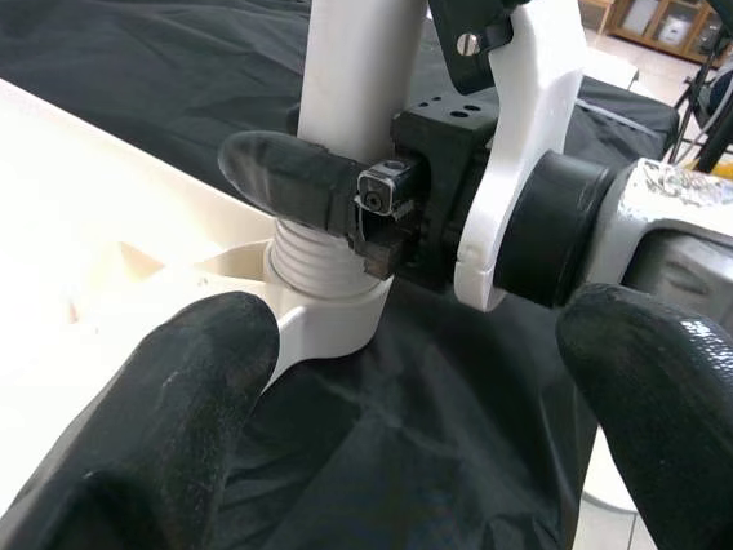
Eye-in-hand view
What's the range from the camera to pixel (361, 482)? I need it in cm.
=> 18.3 centimetres
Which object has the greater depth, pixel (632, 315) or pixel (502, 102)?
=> pixel (502, 102)
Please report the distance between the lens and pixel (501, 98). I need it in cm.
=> 13.1 centimetres
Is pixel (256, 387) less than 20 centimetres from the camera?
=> yes
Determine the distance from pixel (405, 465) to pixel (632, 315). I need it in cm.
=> 13.2 centimetres
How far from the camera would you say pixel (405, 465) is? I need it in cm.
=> 19.2 centimetres
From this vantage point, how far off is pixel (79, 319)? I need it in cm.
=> 20.2 centimetres
